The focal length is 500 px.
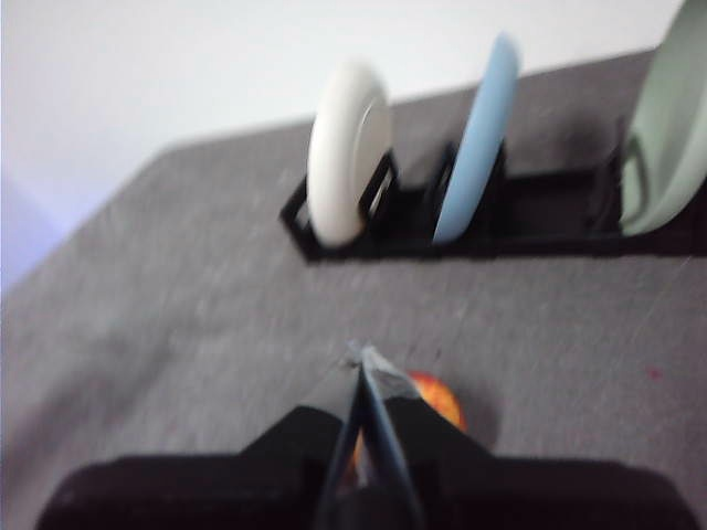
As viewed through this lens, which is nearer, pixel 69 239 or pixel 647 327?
pixel 647 327

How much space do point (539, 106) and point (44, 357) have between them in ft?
2.379

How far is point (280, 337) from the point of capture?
51.6cm

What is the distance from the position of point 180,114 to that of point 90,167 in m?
0.365

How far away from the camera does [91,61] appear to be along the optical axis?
99.9cm

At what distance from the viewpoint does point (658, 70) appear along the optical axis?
0.458 meters

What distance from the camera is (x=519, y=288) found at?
451mm

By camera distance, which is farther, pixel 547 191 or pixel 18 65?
pixel 18 65

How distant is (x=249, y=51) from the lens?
2.879 ft

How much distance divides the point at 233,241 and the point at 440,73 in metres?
0.422

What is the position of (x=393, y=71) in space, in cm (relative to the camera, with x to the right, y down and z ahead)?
(5.2, -31.7, 82.3)

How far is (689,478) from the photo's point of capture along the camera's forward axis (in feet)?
0.981

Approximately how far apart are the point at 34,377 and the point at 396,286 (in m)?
0.470

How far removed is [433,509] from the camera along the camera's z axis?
0.063 m

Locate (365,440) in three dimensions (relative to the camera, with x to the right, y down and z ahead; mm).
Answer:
(1, 42, 119)

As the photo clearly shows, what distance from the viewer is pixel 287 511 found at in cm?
5.3

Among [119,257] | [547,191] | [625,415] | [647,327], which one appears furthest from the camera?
[119,257]
